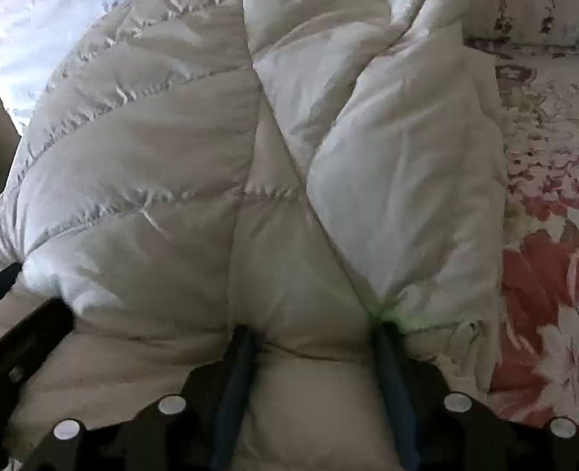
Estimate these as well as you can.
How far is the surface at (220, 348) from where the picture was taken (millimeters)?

110 millimeters

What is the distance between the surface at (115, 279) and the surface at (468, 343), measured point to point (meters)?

0.111 meters

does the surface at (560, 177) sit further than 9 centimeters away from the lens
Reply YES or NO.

YES

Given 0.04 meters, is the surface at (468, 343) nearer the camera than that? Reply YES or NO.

NO

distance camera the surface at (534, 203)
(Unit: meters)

0.150 meters

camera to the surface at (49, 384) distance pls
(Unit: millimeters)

100 millimeters

